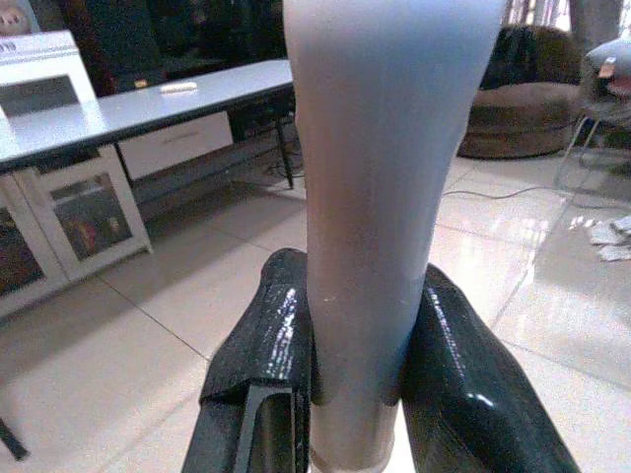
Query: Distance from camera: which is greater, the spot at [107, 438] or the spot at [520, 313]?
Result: the spot at [520, 313]
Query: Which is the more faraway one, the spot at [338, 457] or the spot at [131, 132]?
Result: the spot at [131, 132]
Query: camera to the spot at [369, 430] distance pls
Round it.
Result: 8 cm
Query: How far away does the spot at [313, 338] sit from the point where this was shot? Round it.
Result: 7 cm
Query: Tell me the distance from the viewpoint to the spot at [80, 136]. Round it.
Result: 85 cm
